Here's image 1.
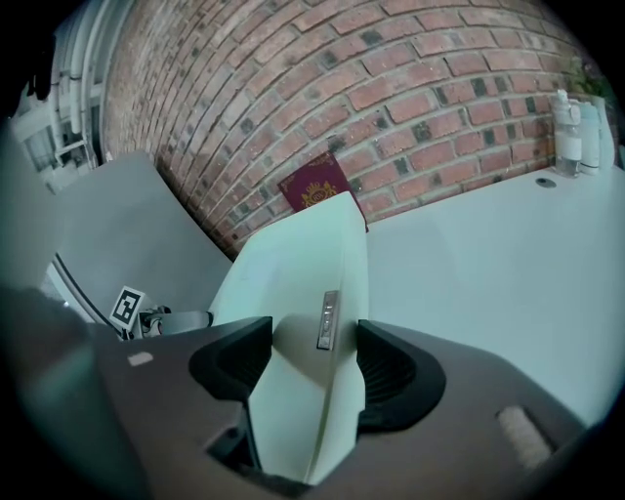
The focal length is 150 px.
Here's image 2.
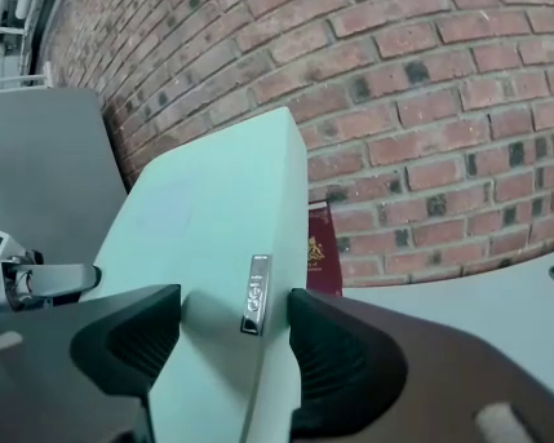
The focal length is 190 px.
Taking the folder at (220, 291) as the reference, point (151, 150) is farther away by 388 mm.
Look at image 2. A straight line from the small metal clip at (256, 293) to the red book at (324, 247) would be 312 mm long.
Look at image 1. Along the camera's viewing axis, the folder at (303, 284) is 102 mm out.
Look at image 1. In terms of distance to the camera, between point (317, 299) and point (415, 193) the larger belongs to point (415, 193).
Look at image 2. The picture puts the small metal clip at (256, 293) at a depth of 88 mm.
